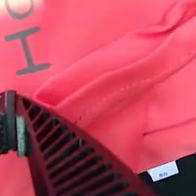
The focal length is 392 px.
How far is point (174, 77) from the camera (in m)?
0.165
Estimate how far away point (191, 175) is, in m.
0.195
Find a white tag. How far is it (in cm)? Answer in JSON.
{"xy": [161, 173], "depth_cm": 19.2}
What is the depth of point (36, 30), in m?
0.161
